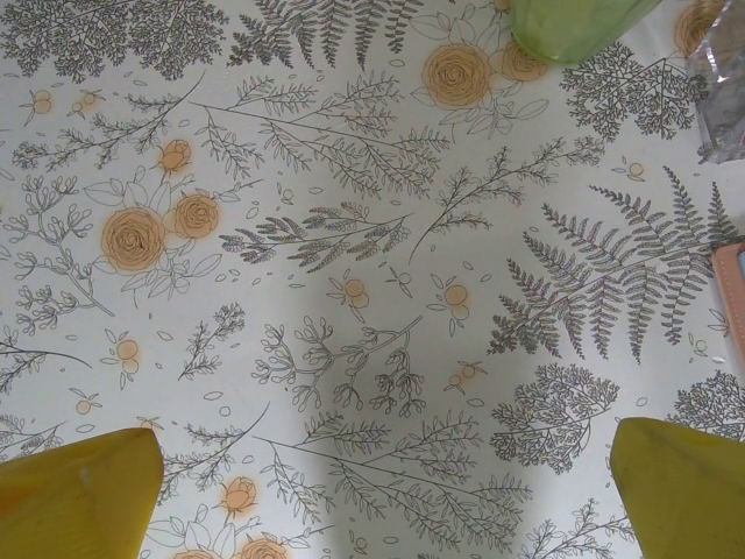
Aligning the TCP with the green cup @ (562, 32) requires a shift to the right.
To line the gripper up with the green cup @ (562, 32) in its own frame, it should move 0.091 meters right and 0.086 meters up.
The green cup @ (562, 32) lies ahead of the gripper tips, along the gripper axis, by 0.189 meters.
